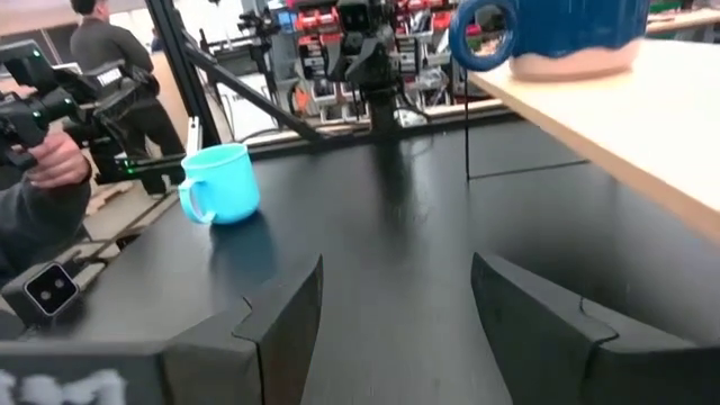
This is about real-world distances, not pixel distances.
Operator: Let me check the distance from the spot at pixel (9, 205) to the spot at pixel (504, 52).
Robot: roughly 68.0 centimeters
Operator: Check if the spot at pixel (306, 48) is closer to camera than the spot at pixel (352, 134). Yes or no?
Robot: yes
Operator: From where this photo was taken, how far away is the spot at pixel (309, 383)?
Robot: roughly 26.0 centimeters
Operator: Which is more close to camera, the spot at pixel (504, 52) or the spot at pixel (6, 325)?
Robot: the spot at pixel (504, 52)
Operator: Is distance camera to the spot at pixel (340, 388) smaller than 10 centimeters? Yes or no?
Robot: no
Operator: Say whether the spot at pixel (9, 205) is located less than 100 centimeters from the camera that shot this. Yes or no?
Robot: yes
